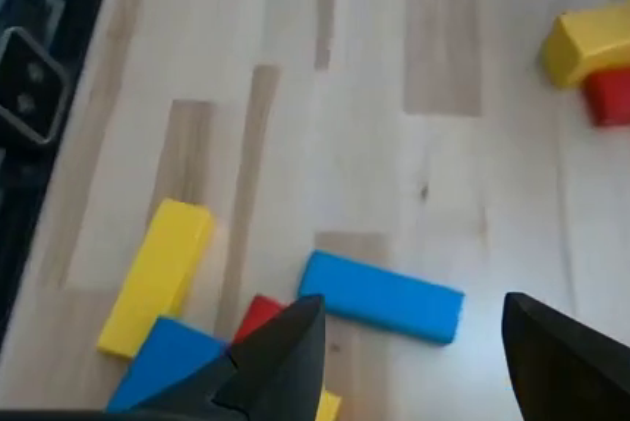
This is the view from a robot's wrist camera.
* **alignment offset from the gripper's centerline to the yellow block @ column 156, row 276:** 10.8 cm left, 3.9 cm down
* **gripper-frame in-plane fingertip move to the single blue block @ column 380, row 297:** 0.5 cm left, 4.9 cm down
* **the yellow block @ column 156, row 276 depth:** 21.7 cm
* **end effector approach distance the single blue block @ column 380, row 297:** 10.0 cm
